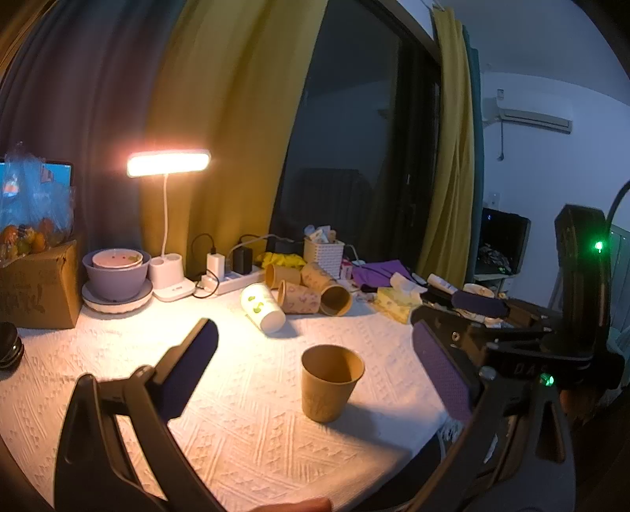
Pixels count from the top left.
Of pixel (308, 137) and pixel (505, 195), which lies nearer to the camera? -> Pixel (308, 137)
Of pixel (192, 184) and pixel (241, 335), which lies nearer to the camera? -> Pixel (241, 335)
Of pixel (463, 221) and pixel (176, 377), which lies nearer to the camera? -> Pixel (176, 377)
depth of pixel (210, 204)
[cm] Roughly is fine. -> 56 centimetres
In three-dimensional space, how far apart are pixel (505, 195) and pixel (463, 221) (cm)? Roughly is fine. -> 105 centimetres
Find the real distance, not the image one, between pixel (210, 204) and pixel (192, 184). [cm] Roughly is fine. -> 9 centimetres
